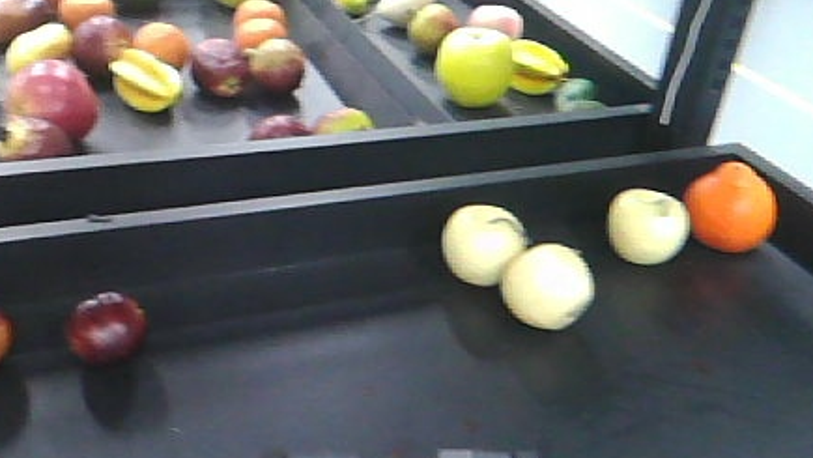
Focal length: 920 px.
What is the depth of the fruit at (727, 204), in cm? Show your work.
Physical size ~ 9.5 cm
Endpoints: (709, 173), (754, 248)
Size in the image = sqrt((754 - 709)**2 + (248 - 173)**2) = 87 px
Distance from the camera = focal length * physical size / size in the image = 920 * 9.5 / 87 = 100.5 cm
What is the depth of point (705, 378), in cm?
83.8
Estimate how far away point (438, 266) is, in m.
0.955
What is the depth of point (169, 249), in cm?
86.6
